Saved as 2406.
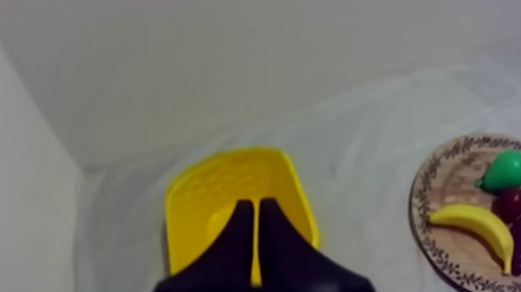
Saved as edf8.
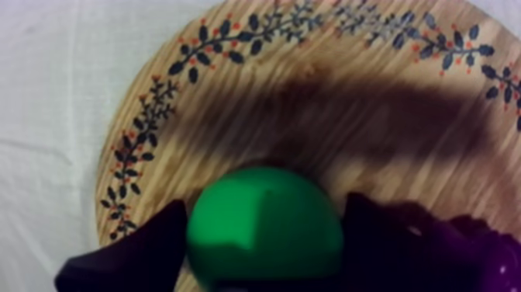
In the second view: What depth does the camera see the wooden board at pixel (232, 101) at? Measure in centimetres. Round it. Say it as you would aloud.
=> fifteen centimetres
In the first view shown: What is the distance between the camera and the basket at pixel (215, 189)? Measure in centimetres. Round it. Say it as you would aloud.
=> fifty-seven centimetres
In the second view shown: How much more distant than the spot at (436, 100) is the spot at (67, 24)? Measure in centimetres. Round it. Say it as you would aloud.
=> five centimetres
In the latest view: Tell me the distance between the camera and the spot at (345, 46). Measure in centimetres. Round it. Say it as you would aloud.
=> thirteen centimetres
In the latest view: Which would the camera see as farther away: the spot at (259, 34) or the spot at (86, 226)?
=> the spot at (86, 226)
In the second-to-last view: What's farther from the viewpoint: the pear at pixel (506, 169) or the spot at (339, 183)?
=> the spot at (339, 183)
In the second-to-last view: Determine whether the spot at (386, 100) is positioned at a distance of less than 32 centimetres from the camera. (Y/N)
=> N
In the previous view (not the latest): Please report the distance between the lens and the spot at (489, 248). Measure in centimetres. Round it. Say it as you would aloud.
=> forty-three centimetres
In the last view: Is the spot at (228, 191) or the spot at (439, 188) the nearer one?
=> the spot at (228, 191)
